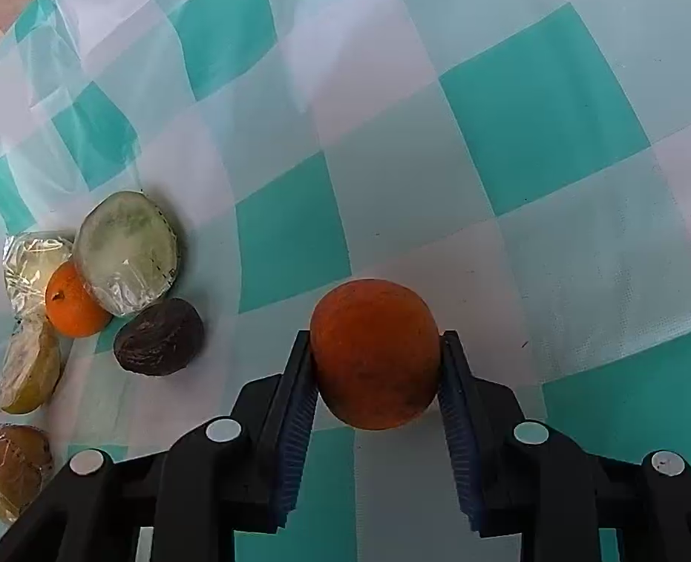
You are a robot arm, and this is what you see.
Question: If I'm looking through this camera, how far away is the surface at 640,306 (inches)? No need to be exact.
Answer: Its depth is about 4 inches.

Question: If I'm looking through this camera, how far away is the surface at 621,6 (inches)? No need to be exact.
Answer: Its depth is about 4 inches.

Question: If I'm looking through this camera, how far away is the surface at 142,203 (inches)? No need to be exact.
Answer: Its depth is about 9 inches.

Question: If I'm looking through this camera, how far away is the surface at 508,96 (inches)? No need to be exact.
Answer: Its depth is about 6 inches.

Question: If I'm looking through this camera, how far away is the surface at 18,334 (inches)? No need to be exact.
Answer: Its depth is about 10 inches.

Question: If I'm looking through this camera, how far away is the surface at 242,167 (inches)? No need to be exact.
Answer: Its depth is about 9 inches.

